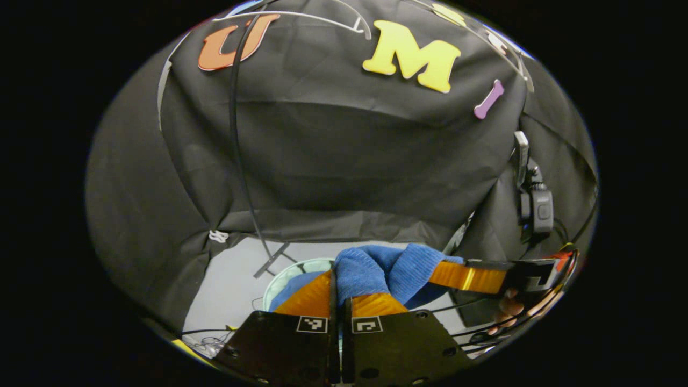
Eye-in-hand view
how far away is the spot at pixel x=349, y=173 from the camera in this shot
664 mm
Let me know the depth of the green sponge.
I can't see the green sponge here.
Give a pixel on a pale green hamper, and its distance along the optical axis in mm.
x=293, y=271, 422 mm
Checking: how far is the spot at pixel x=250, y=196 from my camera right now?
707 mm
